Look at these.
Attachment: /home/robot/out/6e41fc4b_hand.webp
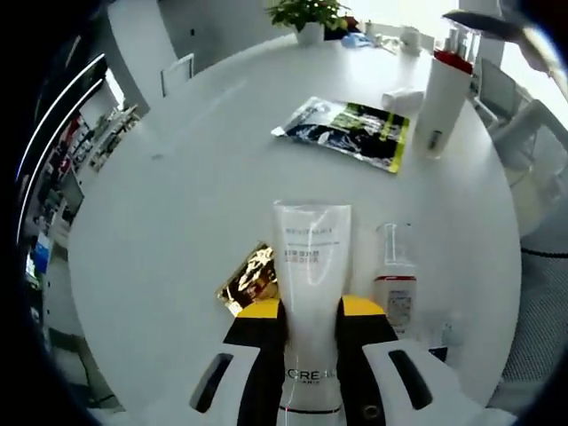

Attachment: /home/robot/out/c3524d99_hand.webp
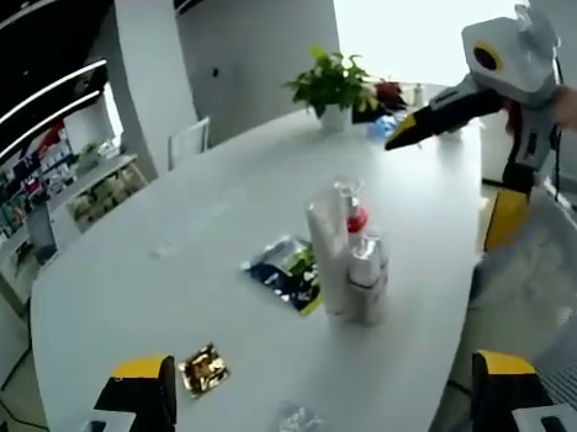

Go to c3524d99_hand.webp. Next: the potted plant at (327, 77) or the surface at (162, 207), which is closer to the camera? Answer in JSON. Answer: {"value": "surface at (162, 207)"}
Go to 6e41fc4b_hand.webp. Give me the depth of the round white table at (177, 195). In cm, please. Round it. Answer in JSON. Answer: {"value_cm": 20}
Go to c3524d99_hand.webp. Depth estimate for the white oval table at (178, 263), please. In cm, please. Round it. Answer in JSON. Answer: {"value_cm": 49}
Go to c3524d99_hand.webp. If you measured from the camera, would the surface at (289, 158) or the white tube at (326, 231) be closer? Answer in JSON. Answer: {"value": "white tube at (326, 231)"}
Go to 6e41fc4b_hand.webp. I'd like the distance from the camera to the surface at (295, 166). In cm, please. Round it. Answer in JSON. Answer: {"value_cm": 20}
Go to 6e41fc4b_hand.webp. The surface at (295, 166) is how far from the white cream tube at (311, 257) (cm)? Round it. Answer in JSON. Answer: {"value_cm": 11}
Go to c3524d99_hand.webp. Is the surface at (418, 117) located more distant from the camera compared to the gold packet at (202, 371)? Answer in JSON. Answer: {"value": false}
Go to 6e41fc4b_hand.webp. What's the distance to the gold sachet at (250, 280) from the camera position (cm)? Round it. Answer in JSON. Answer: {"value_cm": 14}
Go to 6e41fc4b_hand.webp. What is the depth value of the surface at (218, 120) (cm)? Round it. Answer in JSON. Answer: {"value_cm": 28}
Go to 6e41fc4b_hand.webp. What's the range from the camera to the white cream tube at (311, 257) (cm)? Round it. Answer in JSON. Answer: {"value_cm": 11}
